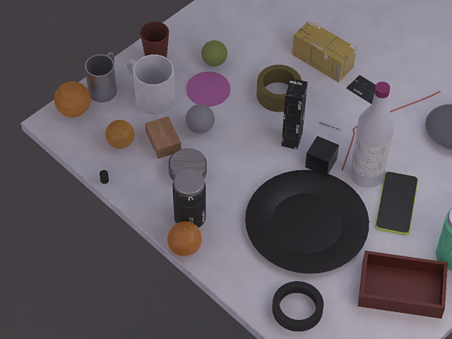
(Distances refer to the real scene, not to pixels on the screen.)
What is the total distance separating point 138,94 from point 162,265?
2.324 feet

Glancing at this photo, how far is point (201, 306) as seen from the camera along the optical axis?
315.1 centimetres

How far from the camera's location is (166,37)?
268.8 centimetres

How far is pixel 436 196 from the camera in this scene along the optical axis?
8.418 ft

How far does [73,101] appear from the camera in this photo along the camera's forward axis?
262.9cm

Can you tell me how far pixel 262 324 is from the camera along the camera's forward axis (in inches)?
93.61

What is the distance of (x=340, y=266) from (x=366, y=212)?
149mm

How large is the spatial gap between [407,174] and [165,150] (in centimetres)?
53.9

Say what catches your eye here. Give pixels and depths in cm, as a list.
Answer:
- jar (189, 197): 240.9 cm
- mug (101, 77): 264.1 cm

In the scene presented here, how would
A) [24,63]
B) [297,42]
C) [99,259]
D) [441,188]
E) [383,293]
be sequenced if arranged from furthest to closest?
[24,63] → [99,259] → [297,42] → [441,188] → [383,293]

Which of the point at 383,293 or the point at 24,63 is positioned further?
the point at 24,63

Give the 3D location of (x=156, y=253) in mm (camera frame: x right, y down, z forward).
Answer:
(-193, 232, 3247)

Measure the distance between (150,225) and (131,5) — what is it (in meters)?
1.447

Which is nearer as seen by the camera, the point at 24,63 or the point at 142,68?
the point at 142,68

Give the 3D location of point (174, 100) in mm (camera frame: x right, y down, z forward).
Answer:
(-119, -160, 2716)

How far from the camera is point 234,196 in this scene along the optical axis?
2561 millimetres

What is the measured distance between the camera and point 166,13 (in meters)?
3.779

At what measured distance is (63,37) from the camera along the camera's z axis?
3712mm
